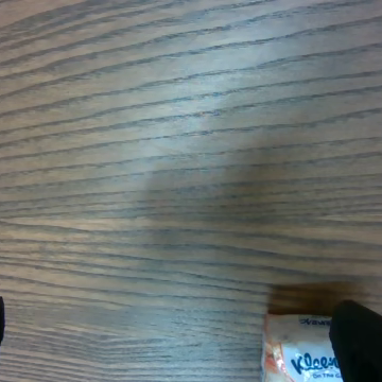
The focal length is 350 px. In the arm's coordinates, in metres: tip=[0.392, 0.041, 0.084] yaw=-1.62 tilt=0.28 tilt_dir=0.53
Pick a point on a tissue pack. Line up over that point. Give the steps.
Tissue pack: pixel (303, 355)
Where the gripper would land: (195, 224)
Offset right in the image ≈ 0.052 m
Offset up in the image ≈ -0.048 m
Image right, in the arm's axes = (cos(yaw), sin(yaw)) = (cos(-1.62), sin(-1.62)) = (-0.049, -0.999)
Image up, in the arm's axes = (-sin(yaw), cos(yaw)) = (0.999, -0.049)
Move = offset right * image right + offset up * image up = 0.052 * (-0.049, -0.999) + (-0.048) * (0.999, -0.049) = (-0.051, -0.050) m
Target = tip + move = (0.392, 0.041) + (-0.051, -0.050) = (0.341, -0.009) m
Length of the move = sqrt((-0.051)^2 + (-0.050)^2) = 0.071 m
Lined up before moving (within 0.02 m)? 0.071 >= 0.02, so no
